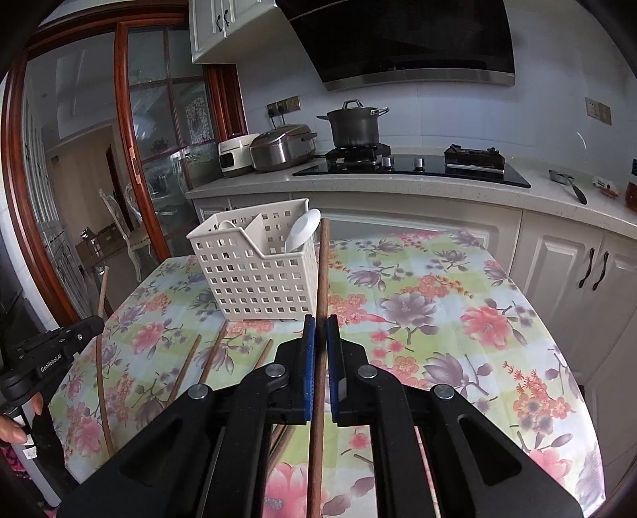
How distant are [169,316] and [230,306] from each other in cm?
15.9

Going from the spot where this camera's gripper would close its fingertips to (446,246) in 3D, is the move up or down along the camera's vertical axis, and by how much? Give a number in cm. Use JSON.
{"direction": "up", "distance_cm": 7.0}

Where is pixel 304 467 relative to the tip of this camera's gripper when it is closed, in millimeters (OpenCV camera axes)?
(-15, 145, 33)

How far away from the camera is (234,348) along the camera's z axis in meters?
0.30

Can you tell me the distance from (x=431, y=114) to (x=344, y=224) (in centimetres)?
72.1

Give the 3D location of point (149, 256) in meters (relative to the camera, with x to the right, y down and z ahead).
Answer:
(-2.317, -0.089, 2.757)

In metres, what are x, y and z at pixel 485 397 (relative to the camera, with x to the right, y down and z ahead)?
(0.171, 0.138, 0.183)

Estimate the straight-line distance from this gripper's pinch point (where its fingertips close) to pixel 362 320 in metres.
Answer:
0.20

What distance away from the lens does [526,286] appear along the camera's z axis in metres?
0.53

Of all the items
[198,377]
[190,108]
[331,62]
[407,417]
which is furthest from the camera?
[190,108]

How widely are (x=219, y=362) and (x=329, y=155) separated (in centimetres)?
86.0

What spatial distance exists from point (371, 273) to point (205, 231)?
0.904ft

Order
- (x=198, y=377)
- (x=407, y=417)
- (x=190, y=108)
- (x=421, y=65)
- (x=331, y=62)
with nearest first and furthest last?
1. (x=407, y=417)
2. (x=198, y=377)
3. (x=421, y=65)
4. (x=331, y=62)
5. (x=190, y=108)

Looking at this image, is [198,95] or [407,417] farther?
[198,95]

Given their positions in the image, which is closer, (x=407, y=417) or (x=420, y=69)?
(x=407, y=417)

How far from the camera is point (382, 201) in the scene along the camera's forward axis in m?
0.68

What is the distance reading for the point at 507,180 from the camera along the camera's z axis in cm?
50.6

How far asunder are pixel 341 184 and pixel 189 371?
2.033 ft

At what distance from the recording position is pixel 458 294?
329 millimetres

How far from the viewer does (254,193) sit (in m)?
0.95

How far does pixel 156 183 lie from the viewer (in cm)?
118.9

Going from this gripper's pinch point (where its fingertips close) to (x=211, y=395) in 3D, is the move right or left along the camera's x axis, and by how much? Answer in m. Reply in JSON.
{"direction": "left", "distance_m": 0.035}

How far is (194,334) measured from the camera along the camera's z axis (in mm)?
339

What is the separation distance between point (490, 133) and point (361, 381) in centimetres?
121.1

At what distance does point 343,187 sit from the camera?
703 mm

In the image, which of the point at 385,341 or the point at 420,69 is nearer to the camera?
the point at 385,341

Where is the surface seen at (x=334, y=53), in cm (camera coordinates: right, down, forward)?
(6.5, -94.2, 80.2)
